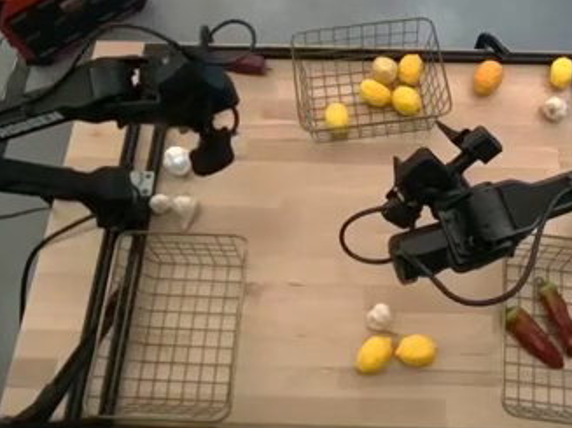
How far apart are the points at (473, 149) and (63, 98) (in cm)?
50.9
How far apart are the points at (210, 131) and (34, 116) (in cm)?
23.8
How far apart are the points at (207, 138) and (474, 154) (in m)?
0.395
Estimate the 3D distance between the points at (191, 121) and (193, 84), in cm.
10.6
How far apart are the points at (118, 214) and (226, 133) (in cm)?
25.6
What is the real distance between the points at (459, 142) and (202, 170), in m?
0.379
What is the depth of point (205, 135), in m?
0.833
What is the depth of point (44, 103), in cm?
67.3
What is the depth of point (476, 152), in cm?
71.9
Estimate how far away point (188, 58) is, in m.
0.699
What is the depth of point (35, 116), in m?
0.669
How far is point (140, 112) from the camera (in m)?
0.701
